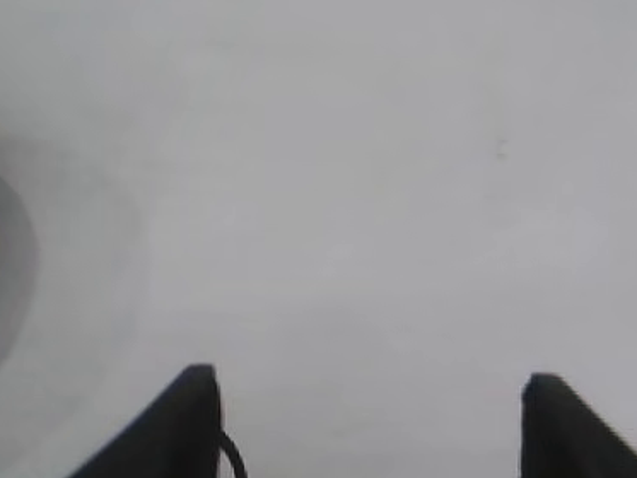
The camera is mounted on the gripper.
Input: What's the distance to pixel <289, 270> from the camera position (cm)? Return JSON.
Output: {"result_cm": 44.5}
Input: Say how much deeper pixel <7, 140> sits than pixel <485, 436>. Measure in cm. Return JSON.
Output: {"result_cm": 15.5}
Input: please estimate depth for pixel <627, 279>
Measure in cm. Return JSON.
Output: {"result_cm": 41.5}
